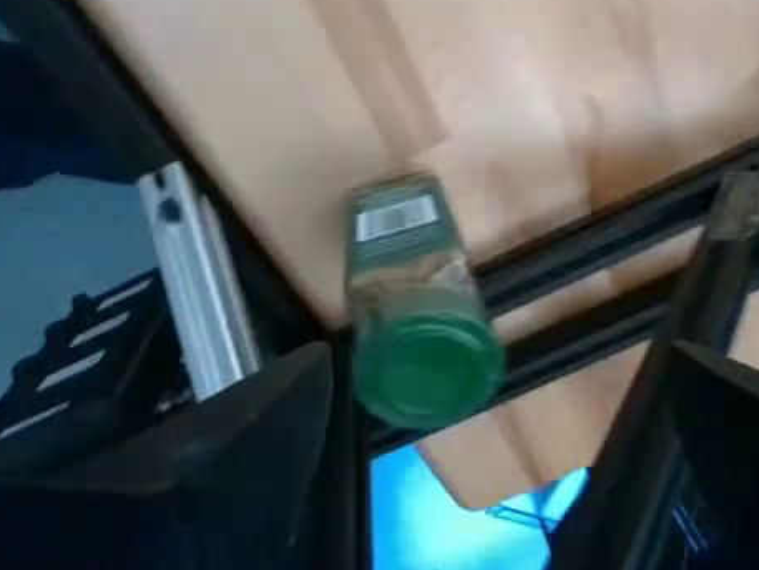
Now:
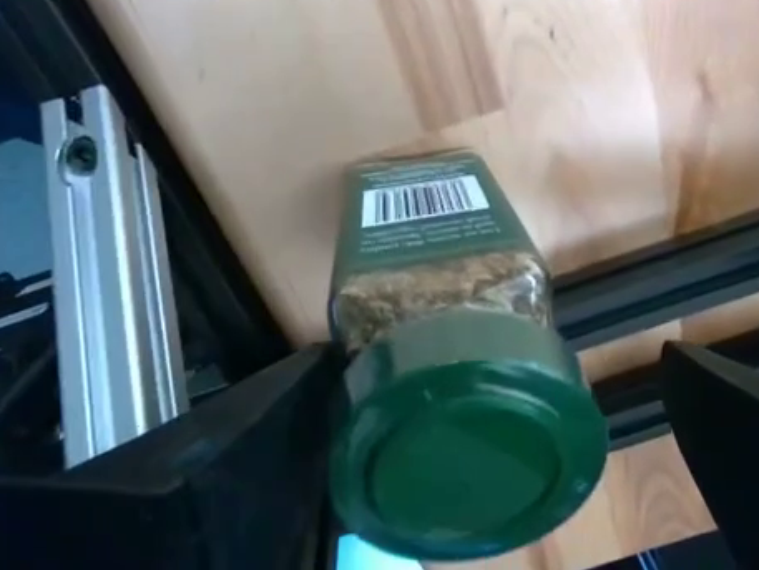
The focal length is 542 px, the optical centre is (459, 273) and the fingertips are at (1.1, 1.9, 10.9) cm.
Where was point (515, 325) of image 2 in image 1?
[447, 293]
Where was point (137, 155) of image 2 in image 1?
[203, 204]
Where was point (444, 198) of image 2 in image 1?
[409, 215]
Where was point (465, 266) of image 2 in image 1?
[420, 261]
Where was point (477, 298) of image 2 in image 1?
[427, 279]
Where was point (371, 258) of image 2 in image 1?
[364, 262]
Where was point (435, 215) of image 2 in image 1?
[404, 228]
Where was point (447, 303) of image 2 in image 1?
[411, 283]
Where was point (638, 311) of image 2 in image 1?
[570, 268]
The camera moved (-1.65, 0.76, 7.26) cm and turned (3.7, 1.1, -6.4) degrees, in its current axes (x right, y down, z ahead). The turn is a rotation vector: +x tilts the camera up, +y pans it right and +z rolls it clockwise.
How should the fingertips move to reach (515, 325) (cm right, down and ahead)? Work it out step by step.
In image 1: (447, 293)
Lens distortion: small
Corrected for the turn = (447, 293) rotated by (-3.7, -1.1, 6.4) degrees = (432, 326)
Disparity in x = 432 - 515 = -83 px
Pixels from centre = 432 - 459 = -27 px
Depth = (focal length * move right - pixels from centre * move ahead) / disparity = (542 * (-1.65) - (-27) * 7.26) / (-83) = (-894.3 - (-196.02)) / (-83) = -698.28 / (-83) = 8.4 cm
Right of the camera = (x - centre x) * depth / focal length = (515 - 459) * 8.4 / 542 = 0.9 cm
Down from the camera = (y - centre y) * depth / focal length = (325 - 273) * 8.4 / 542 = 0.8 cm
Offset = (right, down, depth) - fingertips = (0.9, 0.8, 8.4) - (1.1, 1.9, 10.9) = (-0.2, -1.1, -2.5) cm
Between the fingers? no
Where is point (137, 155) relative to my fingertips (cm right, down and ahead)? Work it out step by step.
In image 1: (203, 204)
Lens distortion: small
Corrected for the turn = (203, 204) rotated by (-3.7, -1.1, 6.4) degrees = (200, 210)
Disparity in x = 200 - 137 = 63 px
Pixels from centre = 200 - 459 = -259 px
Depth = (focal length * move right - pixels from centre * move ahead) / disparity = (542 * (-1.65) - (-259) * 7.26) / 63 = (-894.3 - (-1880.34)) / 63 = 986.04 / 63 = 15.7 cm
Right of the camera = (x - centre x) * depth / focal length = (137 - 459) * 15.7 / 542 = -9.3 cm
Down from the camera = (y - centre y) * depth / focal length = (155 - 273) * 15.7 / 542 = -3.4 cm
Offset = (right, down, depth) - fingertips = (-9.3, -3.4, 15.7) - (1.1, 1.9, 10.9) = (-10.4, -5.3, 4.8) cm
Between the fingers? no
